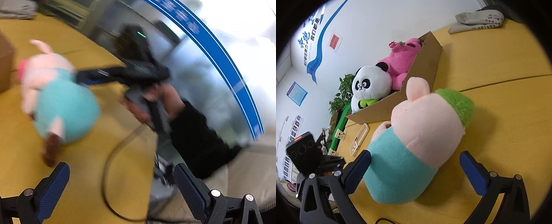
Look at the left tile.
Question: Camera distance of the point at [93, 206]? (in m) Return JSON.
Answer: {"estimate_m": 0.169}

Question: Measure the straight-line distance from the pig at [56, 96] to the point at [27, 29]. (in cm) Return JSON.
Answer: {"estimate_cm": 46.0}

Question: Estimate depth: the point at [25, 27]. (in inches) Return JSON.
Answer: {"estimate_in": 12.4}

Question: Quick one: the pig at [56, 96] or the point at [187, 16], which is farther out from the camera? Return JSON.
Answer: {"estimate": "point at [187, 16]"}

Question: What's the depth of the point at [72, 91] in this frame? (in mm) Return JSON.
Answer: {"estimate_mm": 156}

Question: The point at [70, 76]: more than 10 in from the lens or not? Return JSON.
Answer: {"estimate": false}

